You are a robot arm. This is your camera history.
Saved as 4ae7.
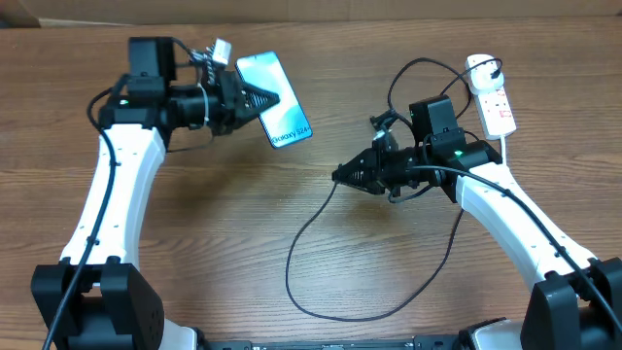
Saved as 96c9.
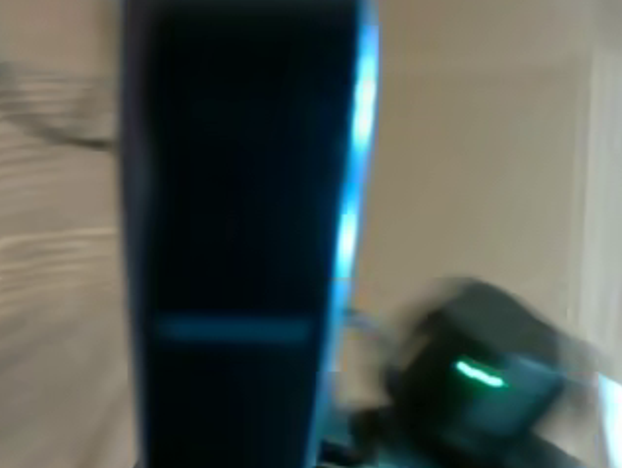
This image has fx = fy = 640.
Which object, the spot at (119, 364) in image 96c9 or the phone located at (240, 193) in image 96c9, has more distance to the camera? The spot at (119, 364) in image 96c9
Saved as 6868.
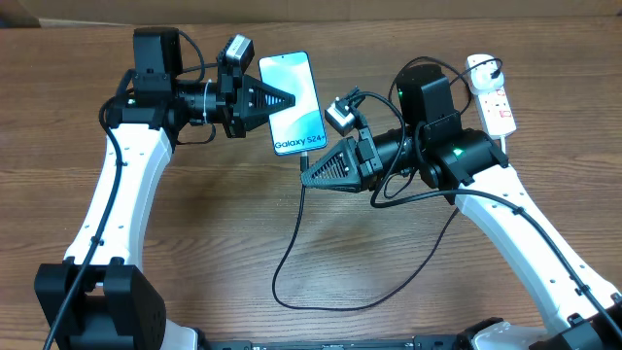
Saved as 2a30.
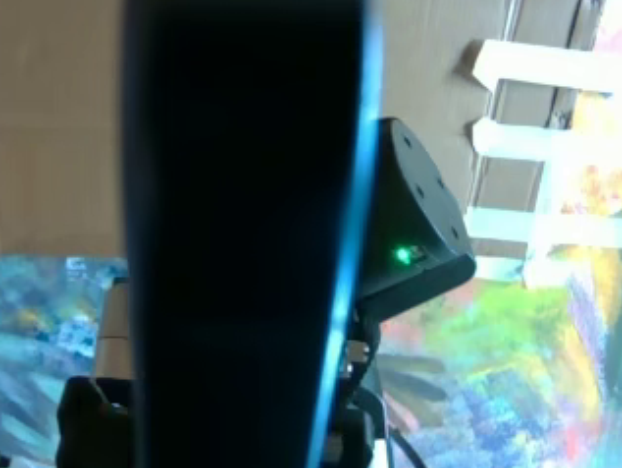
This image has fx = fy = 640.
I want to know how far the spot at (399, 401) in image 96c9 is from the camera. About 31.5 cm
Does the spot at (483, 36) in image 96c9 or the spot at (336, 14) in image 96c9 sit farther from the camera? The spot at (483, 36) in image 96c9
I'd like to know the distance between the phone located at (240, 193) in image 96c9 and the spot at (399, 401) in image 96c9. About 29.2 cm
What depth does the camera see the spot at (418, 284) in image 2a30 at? About 27.0 cm
